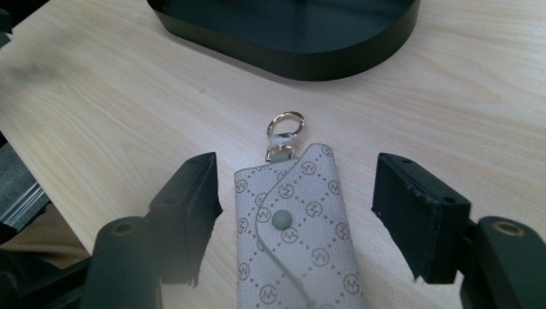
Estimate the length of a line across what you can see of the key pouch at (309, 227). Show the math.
Actual size ≈ 6.1 cm
Edge pixels: (237, 229), (348, 226)
Size in the image = √((348 - 237)² + (229 - 226)²) = 111 px
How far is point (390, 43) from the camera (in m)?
0.20
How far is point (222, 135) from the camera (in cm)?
22.0
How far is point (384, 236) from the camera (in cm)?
15.7
